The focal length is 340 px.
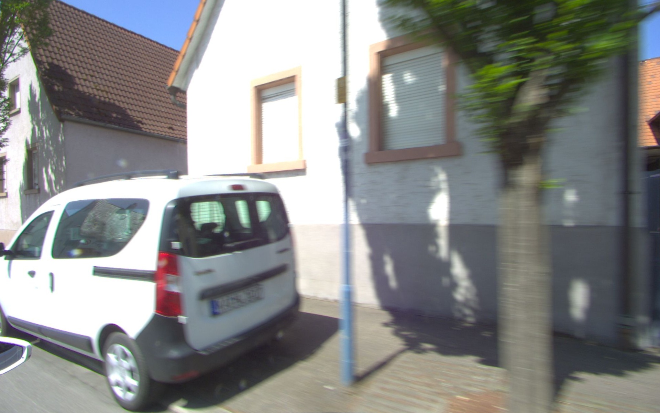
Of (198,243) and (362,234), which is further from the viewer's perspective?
(362,234)

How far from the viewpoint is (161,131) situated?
12.7 meters

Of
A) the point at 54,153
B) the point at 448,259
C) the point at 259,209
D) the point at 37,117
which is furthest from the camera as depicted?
the point at 37,117

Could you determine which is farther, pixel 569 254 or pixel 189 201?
pixel 569 254

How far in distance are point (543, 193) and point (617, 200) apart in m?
2.09

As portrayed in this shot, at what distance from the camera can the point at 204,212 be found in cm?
257

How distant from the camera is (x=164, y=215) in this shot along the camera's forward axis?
2460mm

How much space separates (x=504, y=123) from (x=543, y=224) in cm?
65

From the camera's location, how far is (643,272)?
10.7 ft

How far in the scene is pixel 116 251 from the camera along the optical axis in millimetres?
2712

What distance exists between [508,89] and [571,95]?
0.35 meters

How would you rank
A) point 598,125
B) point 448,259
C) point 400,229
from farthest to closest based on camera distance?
point 400,229, point 448,259, point 598,125

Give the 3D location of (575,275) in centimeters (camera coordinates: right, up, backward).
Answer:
(259, -64, -356)

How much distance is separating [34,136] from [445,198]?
13.6m

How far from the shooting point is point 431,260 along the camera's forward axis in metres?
4.37

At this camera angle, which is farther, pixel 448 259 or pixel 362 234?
pixel 362 234

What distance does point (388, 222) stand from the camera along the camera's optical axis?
471 centimetres

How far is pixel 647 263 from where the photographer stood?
3.26m

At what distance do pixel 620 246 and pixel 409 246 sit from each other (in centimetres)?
216

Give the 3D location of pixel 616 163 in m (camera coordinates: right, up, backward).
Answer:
(2.89, 0.47, -3.40)

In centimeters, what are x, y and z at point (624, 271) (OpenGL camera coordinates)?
(290, -56, -333)

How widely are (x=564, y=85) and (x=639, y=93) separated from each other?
2.25 metres

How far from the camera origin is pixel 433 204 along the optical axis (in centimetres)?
437
